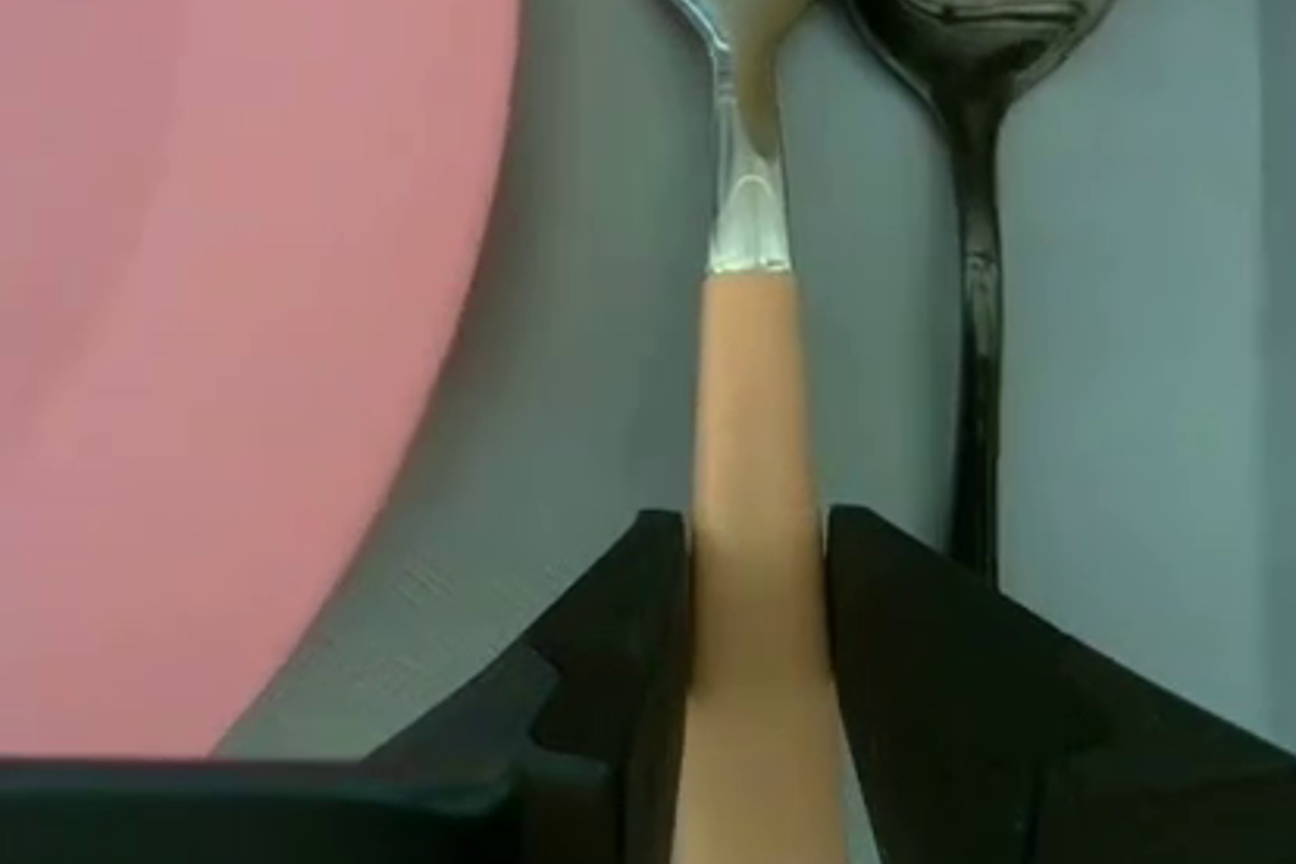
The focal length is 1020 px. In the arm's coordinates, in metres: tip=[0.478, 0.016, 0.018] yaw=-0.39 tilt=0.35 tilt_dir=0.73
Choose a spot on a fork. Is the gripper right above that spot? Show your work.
Fork: at (759, 840)
Where the gripper would land: (741, 556)
Offset right in the image ≈ -0.002 m
Offset up in the image ≈ -0.024 m
Image right, in the arm's axes = (cos(yaw), sin(yaw)) = (cos(-0.39), sin(-0.39)) = (0.925, -0.380)
Image up, in the arm's axes = (-sin(yaw), cos(yaw)) = (0.380, 0.925)
Move = offset right × image right + offset up × image up = -0.002 × (0.925, -0.380) + (-0.024) × (0.380, 0.925) = (-0.011, -0.021) m
New position = tip + move = (0.478, 0.016) + (-0.011, -0.021) = (0.467, -0.005) m
Distance to move = √((-0.011)² + (-0.021)²) = 0.024 m
Lined up (within 0.02 m)? 0.024 ≥ 0.02, so no
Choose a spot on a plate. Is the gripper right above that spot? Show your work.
Plate: at (79, 54)
Where the gripper would land: (741, 556)
Offset right in the image ≈ -0.072 m
Offset up in the image ≈ 0.055 m
Image right, in the arm's axes = (cos(yaw), sin(yaw)) = (cos(-0.39), sin(-0.39)) = (0.925, -0.380)
Image up, in the arm's axes = (-sin(yaw), cos(yaw)) = (0.380, 0.925)
Move = offset right × image right + offset up × image up = -0.072 × (0.925, -0.380) + 0.055 × (0.380, 0.925) = (-0.046, 0.078) m
New position = tip + move = (0.478, 0.016) + (-0.046, 0.078) = (0.432, 0.094) m
Distance to move = √((-0.046)² + 0.078²) = 0.091 m
Lined up (within 0.02 m)? 0.091 ≥ 0.02, so no
